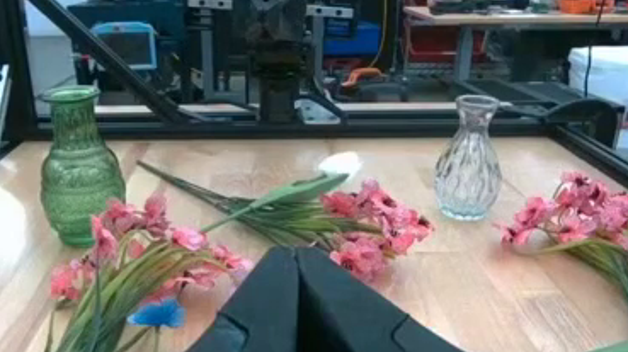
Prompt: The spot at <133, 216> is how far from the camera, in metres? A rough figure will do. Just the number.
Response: 0.41

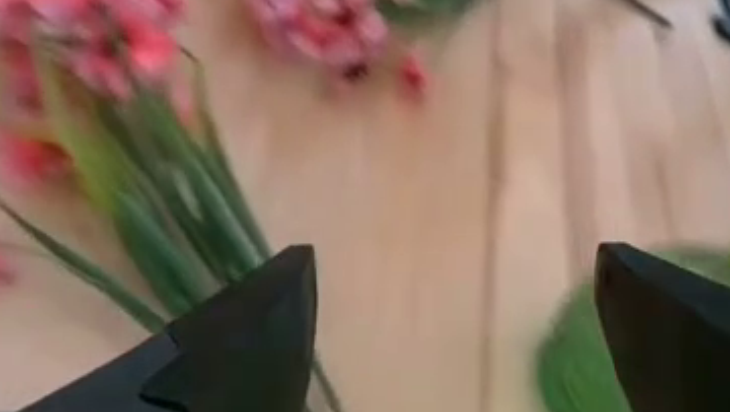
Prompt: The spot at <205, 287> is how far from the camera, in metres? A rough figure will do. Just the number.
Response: 0.23

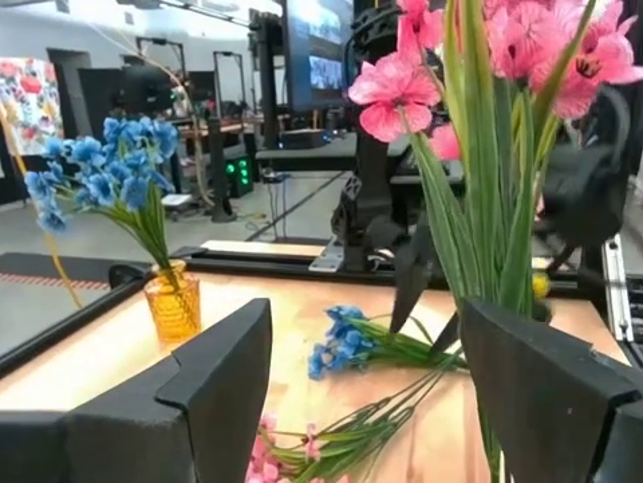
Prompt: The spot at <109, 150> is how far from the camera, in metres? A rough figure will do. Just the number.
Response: 0.48

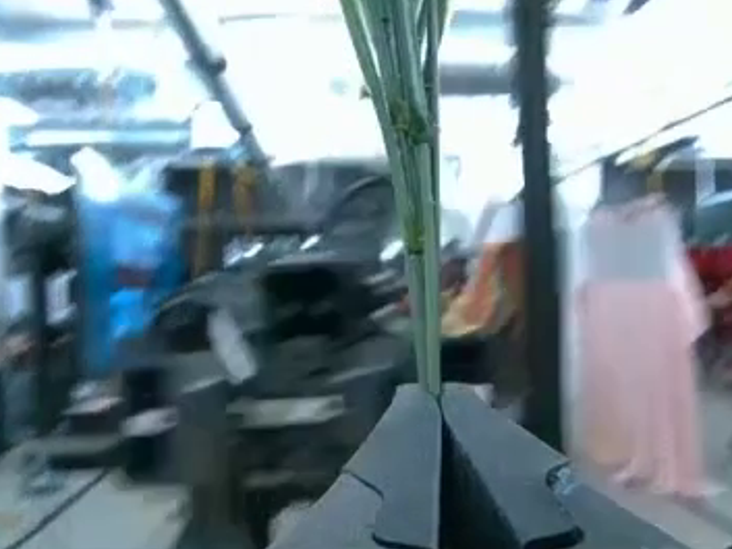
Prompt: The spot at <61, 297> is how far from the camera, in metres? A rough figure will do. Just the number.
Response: 1.31

